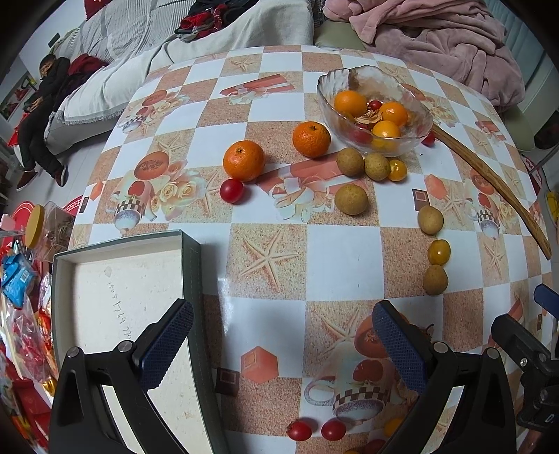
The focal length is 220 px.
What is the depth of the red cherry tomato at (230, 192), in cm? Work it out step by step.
Real span ≈ 2.1 cm
Opposite edges: (226, 202), (237, 180)
Span in pixels = √((237 − 226)² + (202 − 180)²) = 25 px
Distance = focal length × real span / span in pixels = 220 × 2.1 / 25 = 18.5 cm
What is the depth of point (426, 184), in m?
0.189
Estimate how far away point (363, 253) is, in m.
0.172
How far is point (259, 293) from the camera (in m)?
0.167
